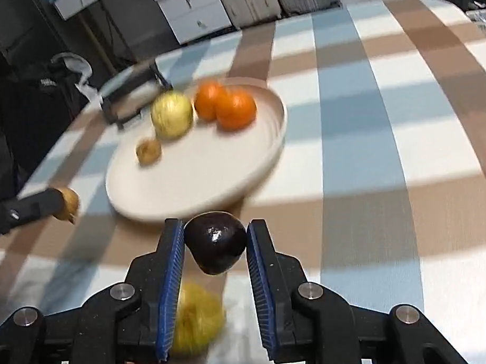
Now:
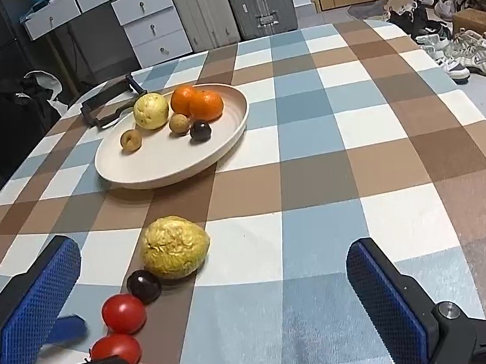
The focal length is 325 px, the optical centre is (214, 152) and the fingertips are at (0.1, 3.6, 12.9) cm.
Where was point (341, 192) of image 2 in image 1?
[398, 251]
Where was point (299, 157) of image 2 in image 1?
[348, 191]
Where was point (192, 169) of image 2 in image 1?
[214, 202]
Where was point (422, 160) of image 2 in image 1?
out of view
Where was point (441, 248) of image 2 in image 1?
out of view
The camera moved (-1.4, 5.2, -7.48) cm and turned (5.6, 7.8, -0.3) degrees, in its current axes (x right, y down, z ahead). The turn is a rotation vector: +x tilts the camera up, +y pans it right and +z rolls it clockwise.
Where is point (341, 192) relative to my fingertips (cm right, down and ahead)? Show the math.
Same point in image 1: (398, 251)
Lens distortion: too large to triangulate
Estimated depth ~ 27.5 cm
Right of the camera ~ 11.5 cm
Down from the camera ~ 3.6 cm
Offset = (right, down, depth) - fingertips = (11.5, 3.6, 27.5) - (0.1, 3.6, 12.9) = (11.4, 0.0, 14.6) cm
Between the fingers? no
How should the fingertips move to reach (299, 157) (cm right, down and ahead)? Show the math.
Same point in image 1: (348, 191)
Lens distortion: small
Corrected for the turn = (348, 191) rotated by (-5.6, -7.8, 0.3) degrees = (300, 222)
Disparity in y = 222 - 157 = 65 px
Pixels from centre = 222 - 152 = 70 px
Depth = (focal length * move down - pixels from centre * move ahead) / disparity = (325 * 5.2 - 70 * (-7.48)) / 65 = (1690 - (-523.6)) / 65 = 2213.6 / 65 = 34.1 cm
Right of the camera ~ 9.1 cm
Down from the camera ~ 0.5 cm
Offset = (right, down, depth) - fingertips = (9.1, 0.5, 34.1) - (0.1, 3.6, 12.9) = (9.0, -3.1, 21.2) cm
Between the fingers? no
